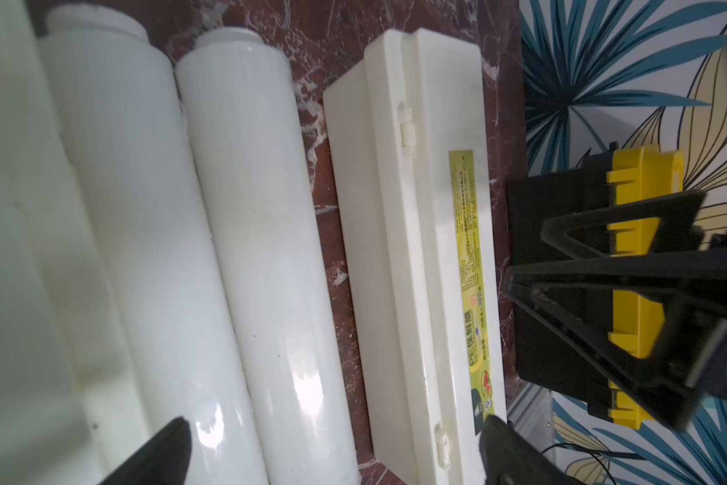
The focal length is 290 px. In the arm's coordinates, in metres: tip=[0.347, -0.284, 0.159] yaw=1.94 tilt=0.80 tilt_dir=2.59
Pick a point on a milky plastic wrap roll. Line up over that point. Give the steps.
Milky plastic wrap roll: at (234, 75)
Where the gripper would land: (230, 355)
Error right in the picture ~ -0.002 m
Error up in the picture ~ 0.139 m
Picture right, in the arm's axes = (cos(yaw), sin(yaw)) = (cos(1.94), sin(1.94)) = (-0.361, 0.933)
Picture up, in the arm's axes = (-sin(yaw), cos(yaw)) = (-0.933, -0.361)
Move = error right * picture right + error up * picture up = -0.002 * (-0.361, 0.933) + 0.139 * (-0.933, -0.361) = (-0.129, -0.052) m
Target = tip + move = (0.347, -0.284) + (-0.129, -0.052) = (0.218, -0.336) m
Length of the move = sqrt((-0.129)**2 + (-0.052)**2) = 0.139 m
Lined up already (within 0.02 m)? 0.139 >= 0.02, so no
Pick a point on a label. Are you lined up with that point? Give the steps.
Label: at (462, 159)
Where the gripper would land: (230, 355)
Error right in the picture ~ 0.156 m
Error up in the picture ~ 0.120 m
Picture right, in the arm's axes = (cos(yaw), sin(yaw)) = (cos(1.94), sin(1.94)) = (-0.361, 0.933)
Picture up, in the arm's axes = (-sin(yaw), cos(yaw)) = (-0.933, -0.361)
Move = error right * picture right + error up * picture up = 0.156 * (-0.361, 0.933) + 0.120 * (-0.933, -0.361) = (-0.168, 0.102) m
Target = tip + move = (0.347, -0.284) + (-0.168, 0.102) = (0.179, -0.182) m
Length of the move = sqrt((-0.168)**2 + 0.102**2) = 0.197 m
Lined up (within 0.02 m)? 0.197 >= 0.02, so no
